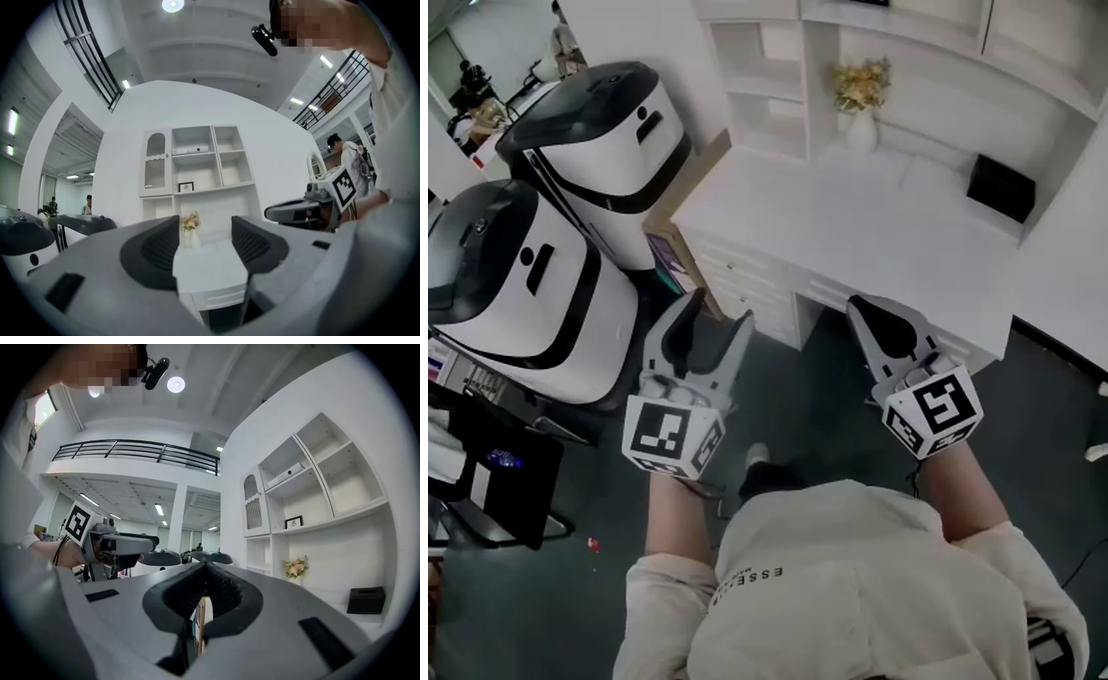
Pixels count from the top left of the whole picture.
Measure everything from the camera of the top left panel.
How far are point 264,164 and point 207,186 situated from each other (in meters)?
0.76

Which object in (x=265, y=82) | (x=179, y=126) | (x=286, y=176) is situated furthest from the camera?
(x=265, y=82)

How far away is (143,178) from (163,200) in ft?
1.07

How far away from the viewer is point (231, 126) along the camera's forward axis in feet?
3.28

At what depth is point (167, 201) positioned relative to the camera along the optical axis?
3.063 feet

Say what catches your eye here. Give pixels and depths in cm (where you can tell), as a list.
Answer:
- cabinet door (155,163): 79.0 cm
- shelving (212,162)

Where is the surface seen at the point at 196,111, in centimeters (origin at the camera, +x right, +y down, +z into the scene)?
(-18.5, -85.2, 134.5)

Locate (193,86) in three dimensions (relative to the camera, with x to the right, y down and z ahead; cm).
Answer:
(-29.7, -162.0, 160.9)

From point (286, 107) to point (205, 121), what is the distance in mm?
5362

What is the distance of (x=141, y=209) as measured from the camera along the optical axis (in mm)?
672

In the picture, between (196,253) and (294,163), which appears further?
(294,163)

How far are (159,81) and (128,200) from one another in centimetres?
242.1

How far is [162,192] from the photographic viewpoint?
718mm

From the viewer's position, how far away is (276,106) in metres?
3.86

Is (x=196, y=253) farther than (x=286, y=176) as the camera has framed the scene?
No

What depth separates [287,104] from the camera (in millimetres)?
3663

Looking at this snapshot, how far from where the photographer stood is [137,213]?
84.5cm

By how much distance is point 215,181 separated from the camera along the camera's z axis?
958 mm
